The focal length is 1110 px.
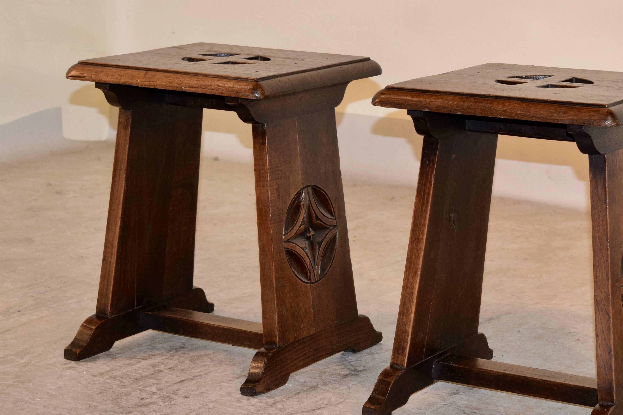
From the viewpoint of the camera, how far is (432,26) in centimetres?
485

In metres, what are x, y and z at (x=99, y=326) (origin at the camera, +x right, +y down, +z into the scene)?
(-0.54, 0.30, 2.82)

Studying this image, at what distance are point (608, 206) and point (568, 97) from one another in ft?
0.77

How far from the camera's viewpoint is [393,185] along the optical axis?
4958 millimetres

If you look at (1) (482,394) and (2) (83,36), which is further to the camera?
(2) (83,36)

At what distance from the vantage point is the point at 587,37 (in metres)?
4.48

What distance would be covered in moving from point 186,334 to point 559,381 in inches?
39.1

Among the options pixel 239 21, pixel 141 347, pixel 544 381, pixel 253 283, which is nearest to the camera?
pixel 544 381

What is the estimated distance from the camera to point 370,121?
510cm

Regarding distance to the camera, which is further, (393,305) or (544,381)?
(393,305)

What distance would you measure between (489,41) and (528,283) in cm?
156

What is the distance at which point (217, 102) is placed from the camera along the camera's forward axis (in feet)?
8.78

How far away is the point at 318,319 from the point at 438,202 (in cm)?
51

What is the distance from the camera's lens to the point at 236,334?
2777mm

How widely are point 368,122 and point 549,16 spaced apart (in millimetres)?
992

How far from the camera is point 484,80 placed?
2421 mm

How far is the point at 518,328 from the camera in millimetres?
3063

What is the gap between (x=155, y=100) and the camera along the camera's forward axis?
9.20ft

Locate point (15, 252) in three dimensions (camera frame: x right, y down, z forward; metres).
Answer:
(-1.00, 0.15, 3.77)

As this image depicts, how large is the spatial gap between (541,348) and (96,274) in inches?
57.1

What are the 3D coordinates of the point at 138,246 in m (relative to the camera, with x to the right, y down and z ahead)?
(-0.45, 0.10, 2.88)

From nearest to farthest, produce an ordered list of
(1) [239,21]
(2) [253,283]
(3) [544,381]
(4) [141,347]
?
1. (3) [544,381]
2. (4) [141,347]
3. (2) [253,283]
4. (1) [239,21]

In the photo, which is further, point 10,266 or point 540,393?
point 10,266
